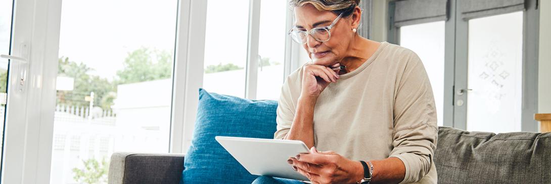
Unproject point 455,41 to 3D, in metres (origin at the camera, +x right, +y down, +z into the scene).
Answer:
(1.60, -0.44, 4.39)

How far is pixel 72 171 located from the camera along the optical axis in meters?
2.36

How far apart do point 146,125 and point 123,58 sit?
0.40m

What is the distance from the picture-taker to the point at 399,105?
1.39 m

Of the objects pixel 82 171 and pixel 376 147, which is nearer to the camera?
pixel 376 147

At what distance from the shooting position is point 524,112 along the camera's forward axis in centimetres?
395

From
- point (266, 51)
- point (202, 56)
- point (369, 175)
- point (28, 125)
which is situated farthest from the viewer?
point (266, 51)

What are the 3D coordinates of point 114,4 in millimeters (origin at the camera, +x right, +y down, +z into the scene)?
(-835, -451, 2570)

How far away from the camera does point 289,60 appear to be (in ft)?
12.8

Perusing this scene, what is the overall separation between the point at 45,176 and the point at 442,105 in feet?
11.2

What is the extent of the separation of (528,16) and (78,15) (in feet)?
11.1

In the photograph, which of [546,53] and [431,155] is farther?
[546,53]

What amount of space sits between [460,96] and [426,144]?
326 cm

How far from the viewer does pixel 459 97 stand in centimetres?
434

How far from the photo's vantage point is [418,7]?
4617mm

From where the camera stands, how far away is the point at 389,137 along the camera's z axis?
1399mm

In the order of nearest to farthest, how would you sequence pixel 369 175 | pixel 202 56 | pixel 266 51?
pixel 369 175, pixel 202 56, pixel 266 51

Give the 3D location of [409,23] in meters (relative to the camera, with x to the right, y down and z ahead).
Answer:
(1.27, -0.65, 4.71)

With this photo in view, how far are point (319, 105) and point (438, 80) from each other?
10.7 feet

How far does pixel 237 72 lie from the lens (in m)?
3.38

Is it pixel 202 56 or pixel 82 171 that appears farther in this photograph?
pixel 202 56

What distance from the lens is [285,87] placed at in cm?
169

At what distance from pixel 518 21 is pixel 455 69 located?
0.64 m
